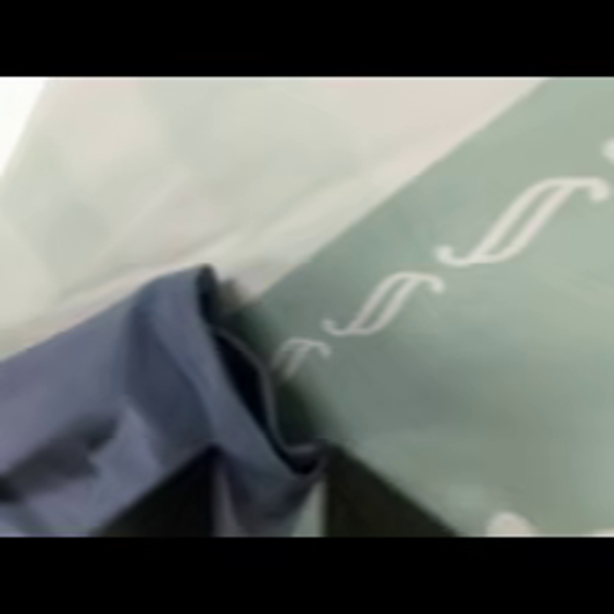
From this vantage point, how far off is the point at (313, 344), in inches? 7.0
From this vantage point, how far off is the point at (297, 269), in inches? 6.7
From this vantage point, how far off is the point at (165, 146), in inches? 6.9
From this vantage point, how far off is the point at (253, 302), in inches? 7.2
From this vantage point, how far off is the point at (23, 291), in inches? 9.7
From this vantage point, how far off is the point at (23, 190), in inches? 8.6
